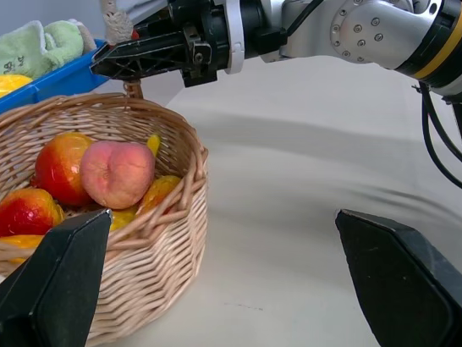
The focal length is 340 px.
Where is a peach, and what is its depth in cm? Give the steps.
Pixel: (117, 169)
Opposite edges: (80, 173), (152, 178)
Size in the image = √((152 - 80)² + (178 - 173)²) = 72 px
Physical size ≈ 6.0 cm
Depth = focal length · physical size / size in the image = 340 · 6.0 / 72 = 28.3 cm
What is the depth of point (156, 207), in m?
0.196
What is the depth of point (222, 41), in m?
0.240
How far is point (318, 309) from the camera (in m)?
0.252
